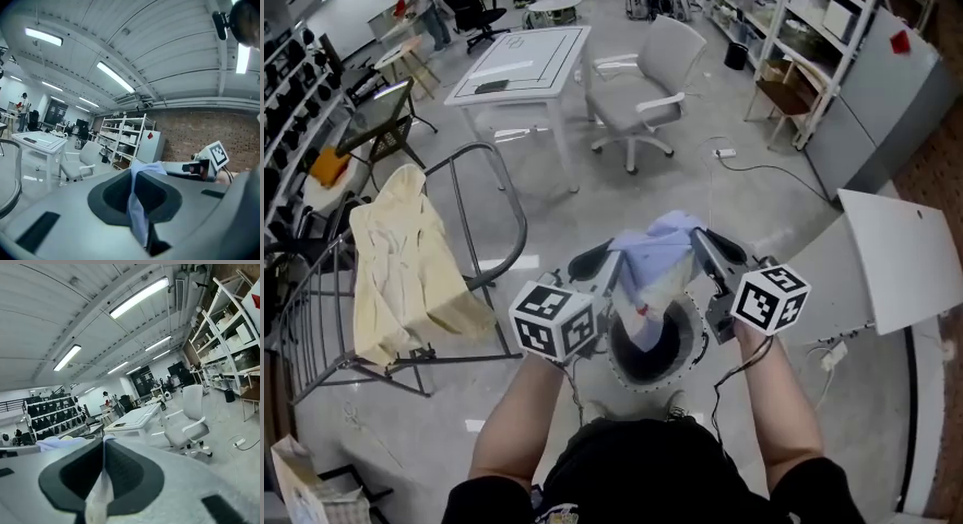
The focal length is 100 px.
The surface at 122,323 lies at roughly 2.46 metres from the camera.
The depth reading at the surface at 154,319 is 2.84 metres.
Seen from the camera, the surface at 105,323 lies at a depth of 2.15 metres.
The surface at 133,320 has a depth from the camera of 2.55 metres.
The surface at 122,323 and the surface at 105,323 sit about 0.56 metres from each other.
